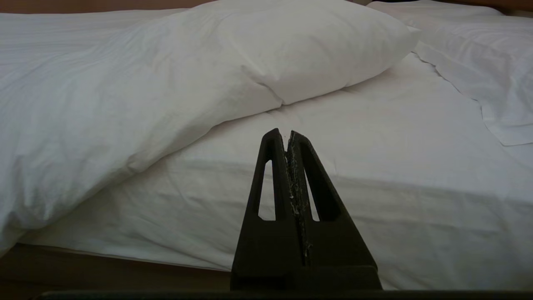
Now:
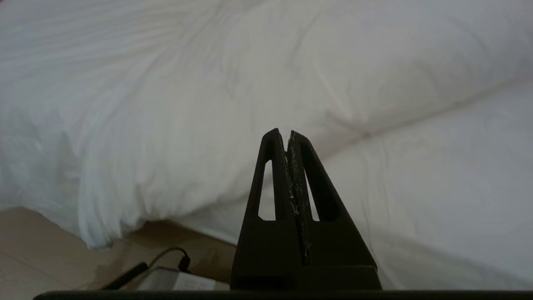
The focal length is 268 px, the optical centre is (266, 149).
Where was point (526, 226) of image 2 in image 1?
[419, 152]
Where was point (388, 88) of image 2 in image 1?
[293, 54]
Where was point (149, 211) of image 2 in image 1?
[29, 202]
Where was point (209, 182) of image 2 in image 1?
[117, 142]
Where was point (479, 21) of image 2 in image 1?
[349, 14]
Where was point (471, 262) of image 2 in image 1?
[388, 185]
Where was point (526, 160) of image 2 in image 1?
[407, 115]
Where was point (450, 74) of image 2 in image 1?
[339, 50]
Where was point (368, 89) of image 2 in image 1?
[276, 54]
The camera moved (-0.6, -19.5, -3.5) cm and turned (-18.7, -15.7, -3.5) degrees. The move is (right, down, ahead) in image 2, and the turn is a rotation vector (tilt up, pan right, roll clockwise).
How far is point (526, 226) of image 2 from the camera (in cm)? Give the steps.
Same point in image 1: (419, 152)
Lens distortion: too large to triangulate
Depth by eye ≈ 34.0 cm
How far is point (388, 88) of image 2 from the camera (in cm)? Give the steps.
Same point in image 1: (293, 54)
Lens distortion: small
With the camera's turn undone = (293, 54) rotated by (18.7, 15.7, 3.5) degrees = (397, -71)
Shift in y = -71 − 88 = -159 px
Pixels from centre = -71 − 149 = -220 px
Depth = (focal length × move down − pixels from centre × move ahead) ÷ shift = (268 × (-19.5) − (-220) × (-3.5)) ÷ (-159) = (-5226 − 770) ÷ (-159) = -5996 ÷ (-159) = 37.7 cm
